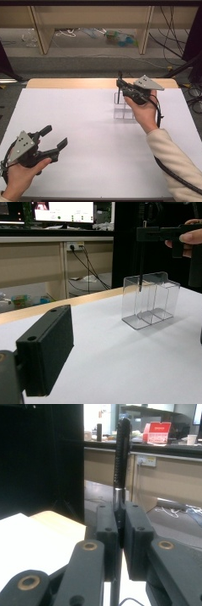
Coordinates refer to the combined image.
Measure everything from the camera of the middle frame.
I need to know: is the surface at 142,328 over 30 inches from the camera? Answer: No
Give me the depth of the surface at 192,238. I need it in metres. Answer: Roughly 0.266 metres
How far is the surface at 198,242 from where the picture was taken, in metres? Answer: Roughly 0.267 metres
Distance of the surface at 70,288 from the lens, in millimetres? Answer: Roughly 2264 millimetres
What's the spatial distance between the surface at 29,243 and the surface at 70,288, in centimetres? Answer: Roughly 83.9 centimetres
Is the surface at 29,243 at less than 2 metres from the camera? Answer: Yes
